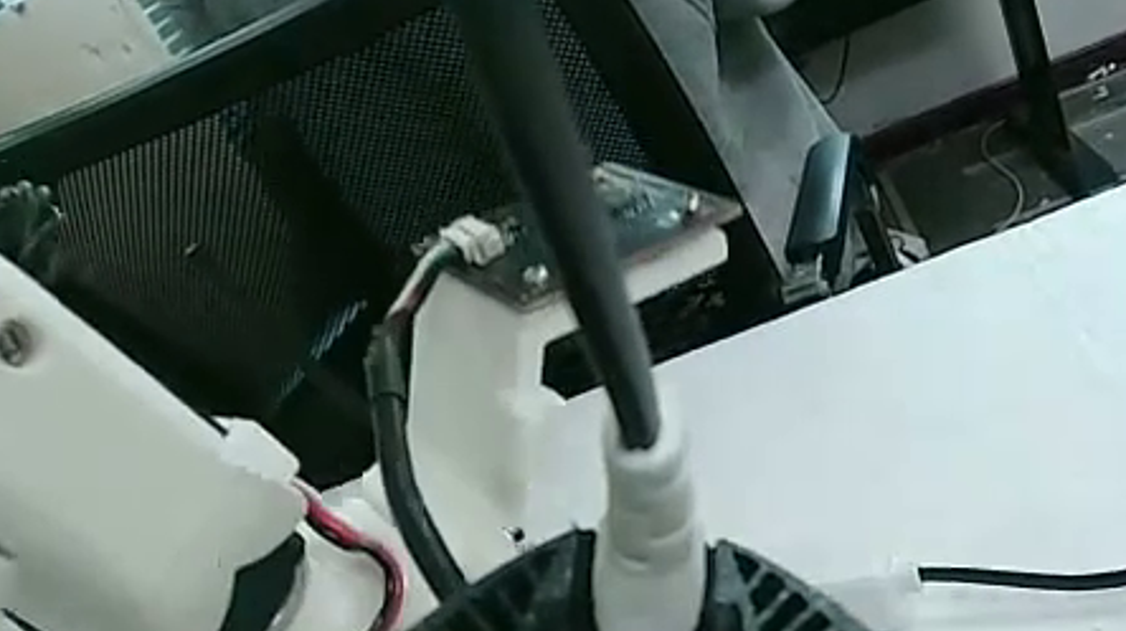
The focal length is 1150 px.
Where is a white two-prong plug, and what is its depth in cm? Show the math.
Location: (650, 495)
Opposite edges: (592, 581), (703, 581)
Size in pixels = 703 - 592 = 111 px
True size ~ 1.2 cm
Distance from the camera = focal length * true size / size in pixels = 1150 * 1.2 / 111 = 12.4 cm
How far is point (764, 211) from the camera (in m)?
0.72
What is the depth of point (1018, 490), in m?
0.36
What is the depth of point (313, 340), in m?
0.77
